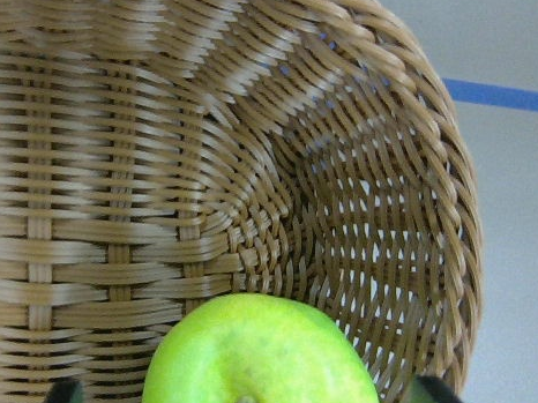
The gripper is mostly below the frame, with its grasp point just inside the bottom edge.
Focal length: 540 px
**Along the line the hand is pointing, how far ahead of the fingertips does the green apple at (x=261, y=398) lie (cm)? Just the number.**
1.6

